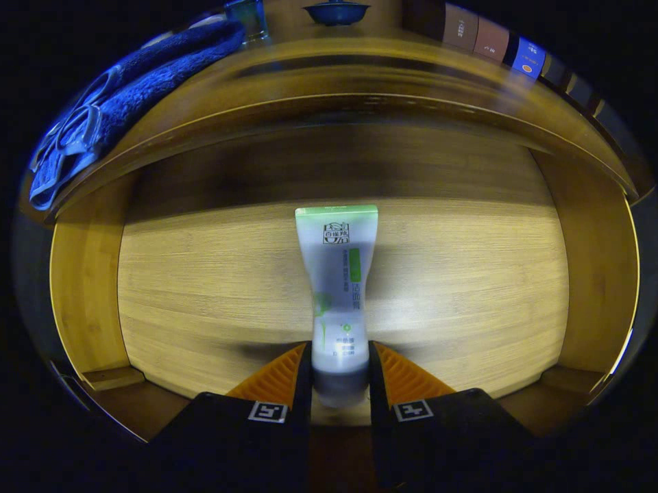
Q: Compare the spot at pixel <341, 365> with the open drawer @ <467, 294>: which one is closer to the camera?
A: The spot at pixel <341, 365>.
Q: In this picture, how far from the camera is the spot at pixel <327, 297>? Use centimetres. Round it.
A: Roughly 12 cm.
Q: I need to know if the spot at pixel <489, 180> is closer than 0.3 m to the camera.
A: Yep.
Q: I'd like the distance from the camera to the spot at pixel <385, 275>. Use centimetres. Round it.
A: Roughly 14 cm.
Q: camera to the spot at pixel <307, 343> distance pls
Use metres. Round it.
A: Roughly 0.13 m.
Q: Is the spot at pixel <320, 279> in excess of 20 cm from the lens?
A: Nope.
